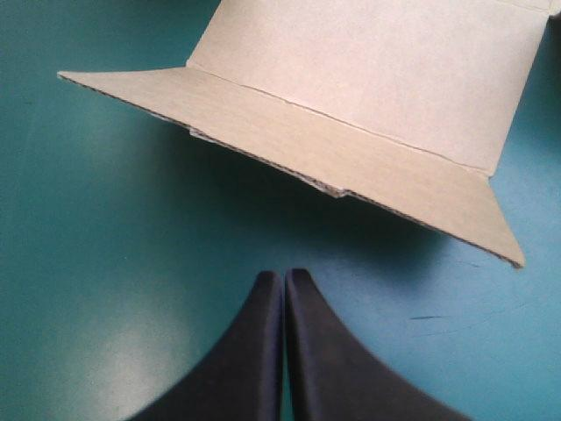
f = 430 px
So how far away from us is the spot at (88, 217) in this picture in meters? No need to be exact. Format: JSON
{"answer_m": 0.23}
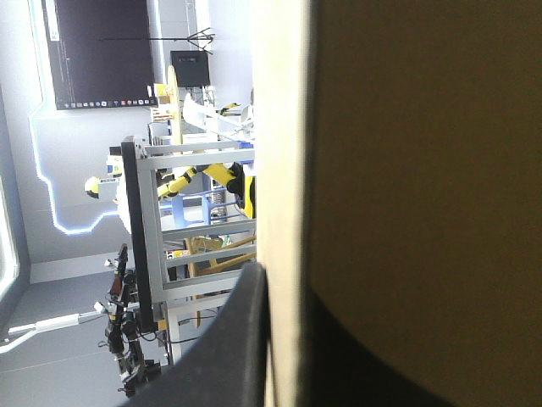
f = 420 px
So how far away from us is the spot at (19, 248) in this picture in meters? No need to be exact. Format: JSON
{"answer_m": 5.74}
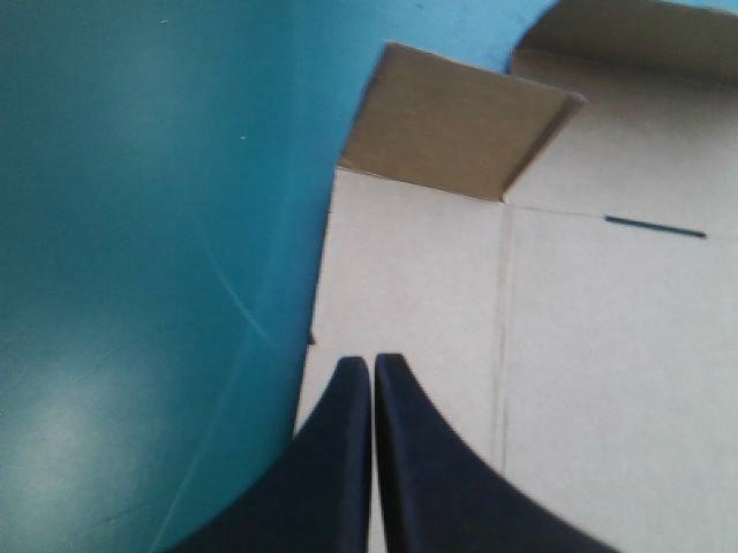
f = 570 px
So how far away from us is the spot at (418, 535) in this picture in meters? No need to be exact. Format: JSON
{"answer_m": 0.06}
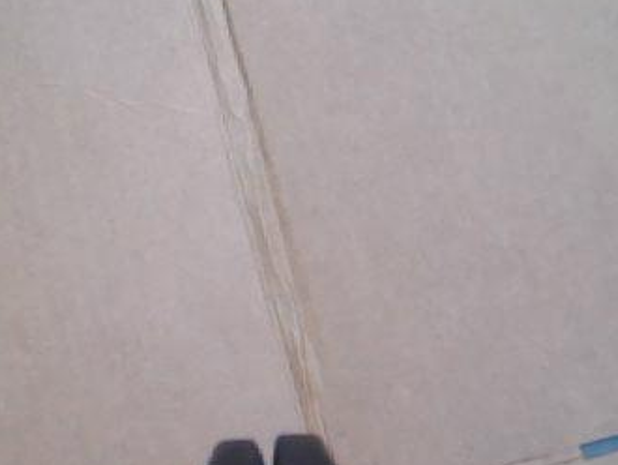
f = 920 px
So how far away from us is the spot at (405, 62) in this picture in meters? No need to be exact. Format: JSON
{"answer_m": 0.24}
